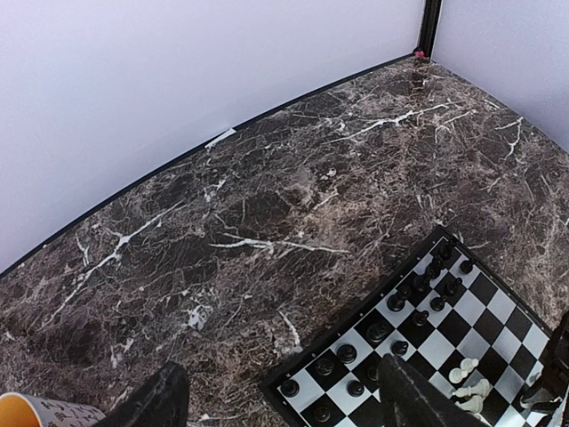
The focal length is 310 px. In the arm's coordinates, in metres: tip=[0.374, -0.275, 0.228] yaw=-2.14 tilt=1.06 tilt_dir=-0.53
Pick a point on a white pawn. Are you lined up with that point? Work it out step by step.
White pawn: pixel (473, 405)
Where the gripper would land if it went straight down: (297, 398)
Error right in the picture ≈ 0.168 m
Error up in the picture ≈ -0.033 m
Picture right, in the arm's axes = (cos(yaw), sin(yaw)) = (cos(-2.14), sin(-2.14)) = (-0.539, -0.842)
Picture up, in the arm's axes = (-sin(yaw), cos(yaw)) = (0.842, -0.539)
Move = error right × picture right + error up × picture up = 0.168 × (-0.539, -0.842) + (-0.033) × (0.842, -0.539) = (-0.118, -0.124) m
Target = tip + move = (0.374, -0.275) + (-0.118, -0.124) = (0.256, -0.399) m
Length of the move = √((-0.118)² + (-0.124)²) = 0.171 m
Lined up (within 0.02 m)? 0.171 ≥ 0.02, so no
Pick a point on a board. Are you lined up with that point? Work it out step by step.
Board: pixel (484, 324)
Where the gripper would land if it went straight down: (297, 398)
Error right in the picture ≈ 0.208 m
Error up in the picture ≈ 0.050 m
Picture right, in the arm's axes = (cos(yaw), sin(yaw)) = (cos(-2.14), sin(-2.14)) = (-0.539, -0.842)
Picture up, in the arm's axes = (-sin(yaw), cos(yaw)) = (0.842, -0.539)
Move = error right × picture right + error up × picture up = 0.208 × (-0.539, -0.842) + 0.050 × (0.842, -0.539) = (-0.070, -0.202) m
Target = tip + move = (0.374, -0.275) + (-0.070, -0.202) = (0.304, -0.477) m
Length of the move = √((-0.070)² + (-0.202)²) = 0.214 m
Lined up (within 0.02 m)? 0.214 ≥ 0.02, so no
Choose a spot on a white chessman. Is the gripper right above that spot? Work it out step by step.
White chessman: pixel (481, 389)
Where the gripper would land if it went straight down: (297, 398)
Error right in the picture ≈ 0.180 m
Error up in the picture ≈ -0.019 m (measured in the arm's xy plane; from this camera angle, the point appears above the landing spot)
Picture right, in the arm's axes = (cos(yaw), sin(yaw)) = (cos(-2.14), sin(-2.14)) = (-0.539, -0.842)
Picture up, in the arm's axes = (-sin(yaw), cos(yaw)) = (0.842, -0.539)
Move = error right × picture right + error up × picture up = 0.180 × (-0.539, -0.842) + (-0.019) × (0.842, -0.539) = (-0.113, -0.141) m
Target = tip + move = (0.374, -0.275) + (-0.113, -0.141) = (0.261, -0.416) m
Length of the move = √((-0.113)² + (-0.141)²) = 0.181 m
Lined up (within 0.02 m)? 0.181 ≥ 0.02, so no
